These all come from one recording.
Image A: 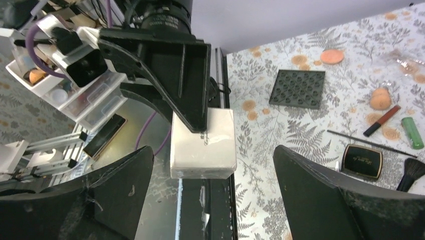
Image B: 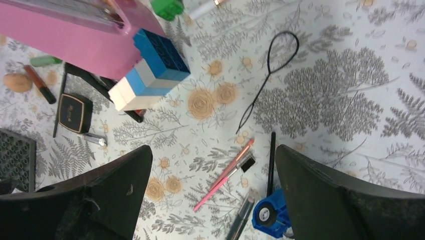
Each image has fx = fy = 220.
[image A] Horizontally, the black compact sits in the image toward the right.
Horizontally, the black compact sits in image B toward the left.
